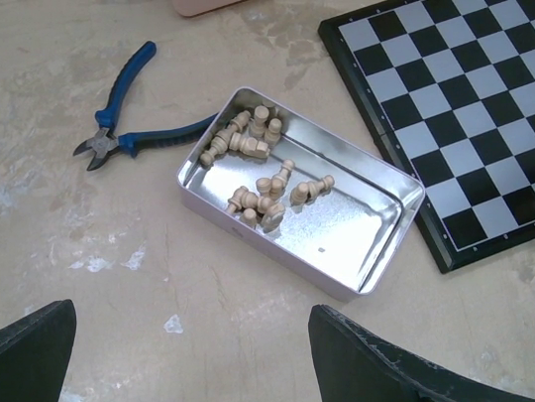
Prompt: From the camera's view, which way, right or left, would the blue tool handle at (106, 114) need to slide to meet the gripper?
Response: right

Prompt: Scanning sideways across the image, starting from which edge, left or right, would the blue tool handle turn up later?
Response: right

